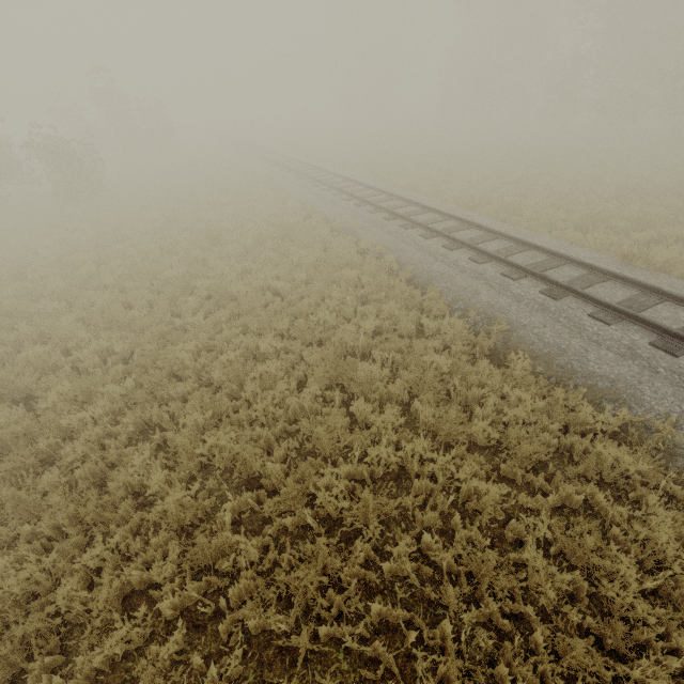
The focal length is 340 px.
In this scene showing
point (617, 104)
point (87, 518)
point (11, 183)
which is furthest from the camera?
point (617, 104)

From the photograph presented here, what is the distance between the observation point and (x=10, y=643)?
11.7 feet

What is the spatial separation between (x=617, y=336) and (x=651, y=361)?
0.77 meters

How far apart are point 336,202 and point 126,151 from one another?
93.7 ft

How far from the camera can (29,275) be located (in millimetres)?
11383

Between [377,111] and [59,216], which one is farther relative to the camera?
[377,111]

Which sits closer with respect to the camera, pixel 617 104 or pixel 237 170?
pixel 237 170

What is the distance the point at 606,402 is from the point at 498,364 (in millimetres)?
1948

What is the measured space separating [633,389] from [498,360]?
2.26m

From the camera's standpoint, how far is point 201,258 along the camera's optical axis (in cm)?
1196

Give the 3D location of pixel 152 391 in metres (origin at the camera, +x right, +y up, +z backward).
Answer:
(-3.72, -0.97, -6.70)

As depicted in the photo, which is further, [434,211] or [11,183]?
[11,183]

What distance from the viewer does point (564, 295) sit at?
26.7 feet

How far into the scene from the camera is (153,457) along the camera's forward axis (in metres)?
5.64

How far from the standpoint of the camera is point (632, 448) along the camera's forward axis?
5438 mm

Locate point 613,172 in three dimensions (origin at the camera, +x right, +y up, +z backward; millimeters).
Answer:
(15384, 9581, -19344)

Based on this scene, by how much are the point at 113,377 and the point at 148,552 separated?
400 centimetres

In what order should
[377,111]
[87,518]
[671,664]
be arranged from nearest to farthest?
1. [671,664]
2. [87,518]
3. [377,111]

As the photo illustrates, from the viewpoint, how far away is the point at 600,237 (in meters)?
11.2

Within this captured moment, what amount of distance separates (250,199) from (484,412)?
1736cm

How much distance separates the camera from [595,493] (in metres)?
4.83
